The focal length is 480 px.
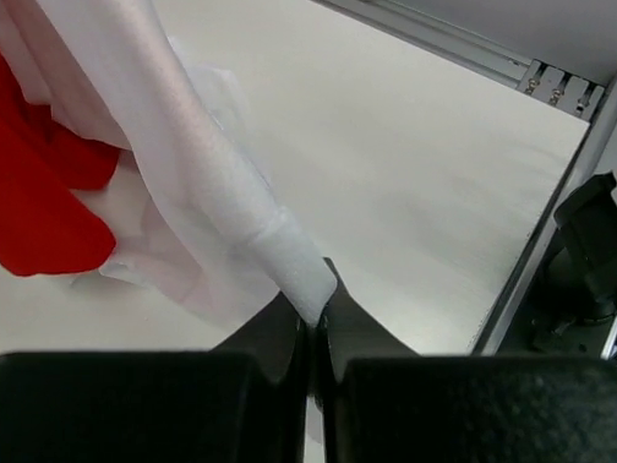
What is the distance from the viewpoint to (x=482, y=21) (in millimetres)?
596

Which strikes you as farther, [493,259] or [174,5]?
[174,5]

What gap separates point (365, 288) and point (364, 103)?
218 millimetres

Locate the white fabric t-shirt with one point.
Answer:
(137, 61)

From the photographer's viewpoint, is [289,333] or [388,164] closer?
[289,333]

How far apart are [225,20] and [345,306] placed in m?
0.587

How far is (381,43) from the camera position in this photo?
1.876 ft

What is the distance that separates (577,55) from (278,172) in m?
0.389

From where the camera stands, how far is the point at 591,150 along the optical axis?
0.479 metres

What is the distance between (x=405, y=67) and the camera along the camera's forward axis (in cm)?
55.1

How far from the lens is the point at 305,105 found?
20.92 inches

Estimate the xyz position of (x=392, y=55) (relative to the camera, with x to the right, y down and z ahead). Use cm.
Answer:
(10.0, -21.0, 56.1)

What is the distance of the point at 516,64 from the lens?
1.849 feet

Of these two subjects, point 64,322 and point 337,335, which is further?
point 64,322

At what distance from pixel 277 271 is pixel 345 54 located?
0.511m

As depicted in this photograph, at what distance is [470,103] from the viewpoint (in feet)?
1.707

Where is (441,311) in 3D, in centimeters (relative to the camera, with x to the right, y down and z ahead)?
(11.6, 7.0, 41.6)

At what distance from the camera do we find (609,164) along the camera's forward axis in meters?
0.468
